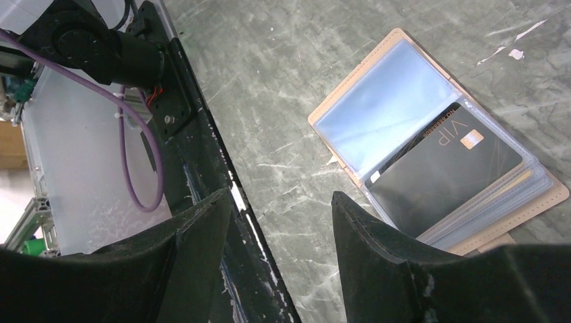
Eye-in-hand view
- the card seen at x=458, y=159 offset from gripper (L/R) (m; positive means right): 0.114
- the card seen at x=458, y=159 depth (m): 0.186
